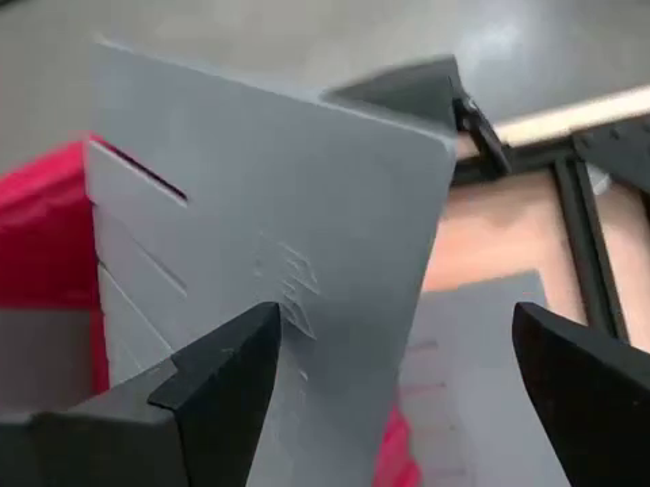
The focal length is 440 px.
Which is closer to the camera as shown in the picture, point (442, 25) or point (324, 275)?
point (324, 275)

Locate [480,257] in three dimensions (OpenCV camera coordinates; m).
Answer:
(0.124, 0.011, 0.337)

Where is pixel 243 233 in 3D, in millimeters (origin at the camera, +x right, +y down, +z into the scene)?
(-22, -3, 123)

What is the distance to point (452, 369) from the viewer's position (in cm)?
32.6

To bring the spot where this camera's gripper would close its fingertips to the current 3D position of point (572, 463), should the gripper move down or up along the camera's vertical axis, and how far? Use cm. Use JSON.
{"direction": "down", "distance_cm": 2.3}

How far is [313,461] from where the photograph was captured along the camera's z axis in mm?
119

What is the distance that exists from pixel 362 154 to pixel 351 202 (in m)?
0.01

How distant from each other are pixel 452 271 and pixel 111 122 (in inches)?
10.29

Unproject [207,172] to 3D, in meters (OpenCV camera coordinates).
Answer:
(-0.034, -0.021, 0.131)

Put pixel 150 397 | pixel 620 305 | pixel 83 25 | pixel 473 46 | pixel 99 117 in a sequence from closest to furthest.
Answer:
pixel 150 397 < pixel 99 117 < pixel 620 305 < pixel 473 46 < pixel 83 25

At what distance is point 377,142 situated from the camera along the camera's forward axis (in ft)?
0.28

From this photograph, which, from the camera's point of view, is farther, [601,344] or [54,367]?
[54,367]

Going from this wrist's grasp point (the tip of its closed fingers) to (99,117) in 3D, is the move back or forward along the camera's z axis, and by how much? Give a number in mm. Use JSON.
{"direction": "forward", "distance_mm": 71}

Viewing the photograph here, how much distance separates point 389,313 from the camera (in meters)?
0.09

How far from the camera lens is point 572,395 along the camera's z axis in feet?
0.25

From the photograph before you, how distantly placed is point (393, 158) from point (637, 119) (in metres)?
0.31

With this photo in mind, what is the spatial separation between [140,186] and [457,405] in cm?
26.9

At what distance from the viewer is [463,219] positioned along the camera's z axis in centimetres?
34.8

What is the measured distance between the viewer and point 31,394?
33.7 centimetres

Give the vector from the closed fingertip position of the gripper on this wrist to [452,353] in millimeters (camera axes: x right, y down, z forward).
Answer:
(80, 66, 220)

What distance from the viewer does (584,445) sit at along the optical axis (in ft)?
0.24

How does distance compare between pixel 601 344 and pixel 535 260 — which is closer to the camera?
pixel 601 344

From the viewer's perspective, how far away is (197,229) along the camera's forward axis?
5.54 inches

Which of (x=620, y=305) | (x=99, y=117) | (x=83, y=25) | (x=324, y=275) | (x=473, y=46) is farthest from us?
(x=83, y=25)

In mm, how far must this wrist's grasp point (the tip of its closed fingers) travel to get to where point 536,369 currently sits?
33

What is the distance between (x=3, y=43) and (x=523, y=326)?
2.40m

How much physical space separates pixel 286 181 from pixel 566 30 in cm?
125.9
